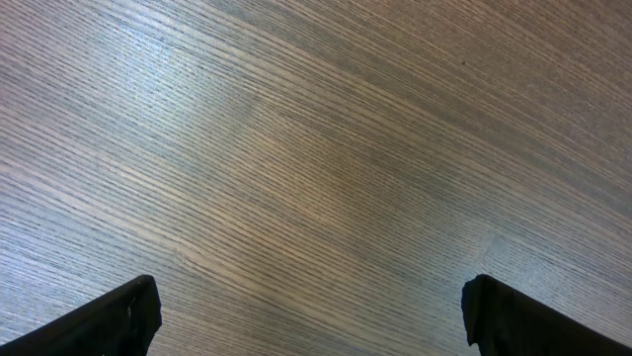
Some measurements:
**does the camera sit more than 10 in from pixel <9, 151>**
No.

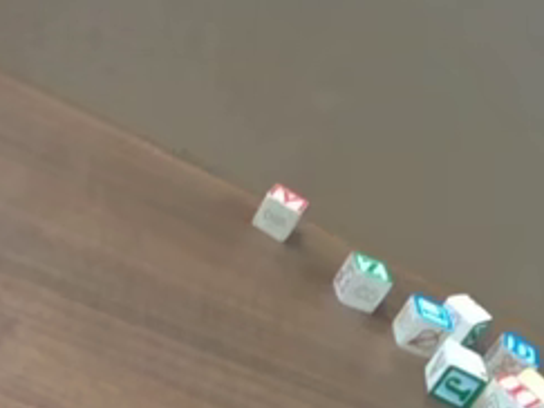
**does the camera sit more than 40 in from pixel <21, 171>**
No.

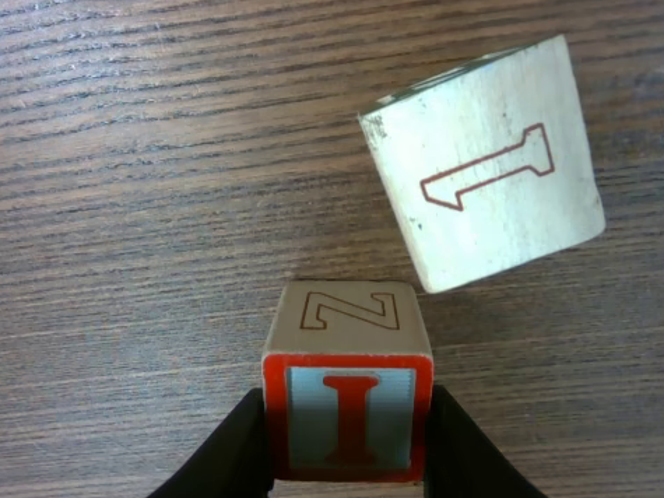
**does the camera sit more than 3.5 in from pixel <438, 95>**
No.

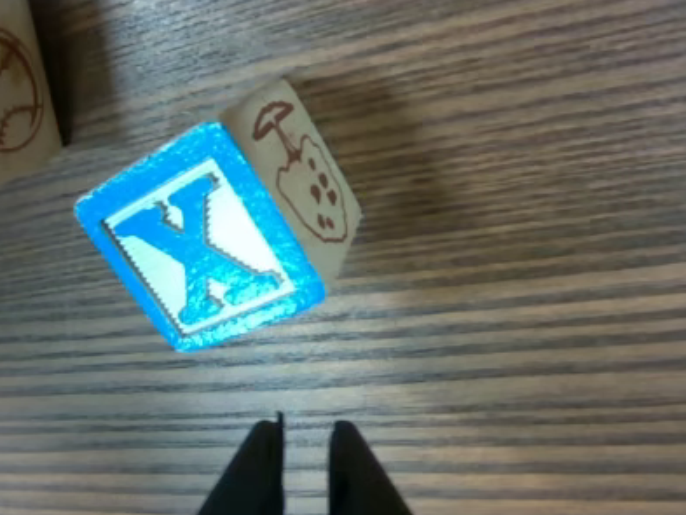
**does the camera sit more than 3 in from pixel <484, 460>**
Yes.

